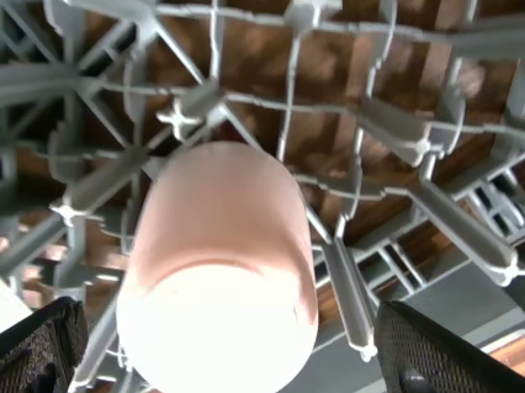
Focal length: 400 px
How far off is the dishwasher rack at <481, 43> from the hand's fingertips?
0.15 meters.
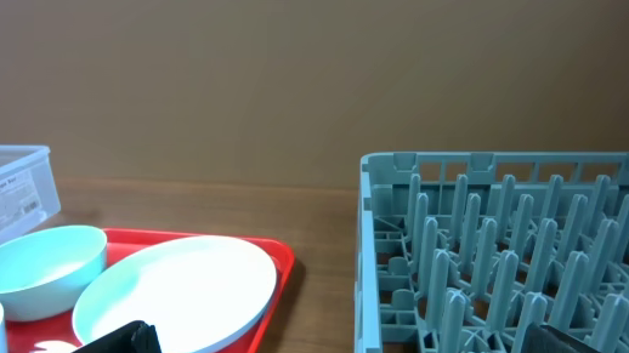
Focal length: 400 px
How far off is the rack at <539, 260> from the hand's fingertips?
0.32 meters.
